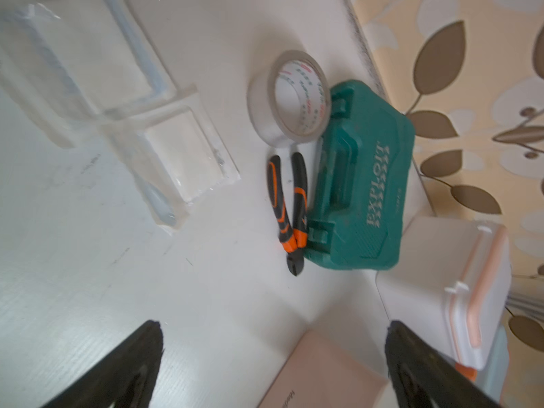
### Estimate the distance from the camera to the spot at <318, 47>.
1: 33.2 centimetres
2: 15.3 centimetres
1

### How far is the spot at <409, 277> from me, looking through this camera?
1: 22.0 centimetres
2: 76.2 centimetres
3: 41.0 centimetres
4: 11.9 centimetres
3

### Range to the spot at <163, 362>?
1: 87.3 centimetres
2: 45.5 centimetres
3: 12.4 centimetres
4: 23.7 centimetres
4

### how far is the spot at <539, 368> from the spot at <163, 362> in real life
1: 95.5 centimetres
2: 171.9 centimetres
1

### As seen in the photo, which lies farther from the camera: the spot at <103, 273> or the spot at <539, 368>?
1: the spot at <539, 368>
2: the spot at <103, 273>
1

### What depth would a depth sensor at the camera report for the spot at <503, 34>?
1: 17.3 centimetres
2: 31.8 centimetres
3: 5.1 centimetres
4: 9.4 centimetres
2

